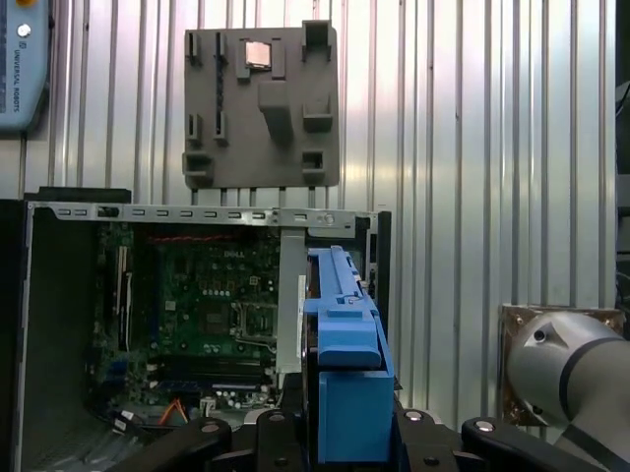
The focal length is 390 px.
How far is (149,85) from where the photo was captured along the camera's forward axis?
0.536 metres

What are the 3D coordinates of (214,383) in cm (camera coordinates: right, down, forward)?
(-12.4, 18.1, 49.0)

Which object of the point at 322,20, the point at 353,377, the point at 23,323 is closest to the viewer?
the point at 353,377

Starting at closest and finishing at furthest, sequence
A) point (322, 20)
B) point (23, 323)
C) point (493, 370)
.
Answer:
point (23, 323) → point (322, 20) → point (493, 370)

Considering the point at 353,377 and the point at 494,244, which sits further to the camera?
the point at 494,244

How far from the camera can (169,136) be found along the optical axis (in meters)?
0.535

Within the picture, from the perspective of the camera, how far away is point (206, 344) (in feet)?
1.654

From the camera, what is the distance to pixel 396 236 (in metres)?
0.530

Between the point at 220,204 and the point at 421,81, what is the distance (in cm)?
32.4

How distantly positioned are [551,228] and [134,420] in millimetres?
586

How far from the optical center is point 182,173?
1.597 ft

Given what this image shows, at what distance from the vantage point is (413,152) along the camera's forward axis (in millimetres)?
535

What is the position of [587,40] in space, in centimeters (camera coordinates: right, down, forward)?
(38.3, -27.9, 53.9)

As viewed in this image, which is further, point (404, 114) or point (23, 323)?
point (404, 114)

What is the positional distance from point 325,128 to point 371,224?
0.686 feet

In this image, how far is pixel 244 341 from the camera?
498 mm

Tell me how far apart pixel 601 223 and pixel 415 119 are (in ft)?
0.962

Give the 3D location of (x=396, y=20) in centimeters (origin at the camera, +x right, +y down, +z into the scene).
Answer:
(11.7, -30.8, 54.1)

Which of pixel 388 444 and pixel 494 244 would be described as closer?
pixel 388 444

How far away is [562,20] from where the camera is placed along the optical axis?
1.772 ft

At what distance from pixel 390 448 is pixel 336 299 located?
0.048m

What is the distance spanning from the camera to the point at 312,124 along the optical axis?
0.508 metres

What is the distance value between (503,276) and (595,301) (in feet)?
0.429
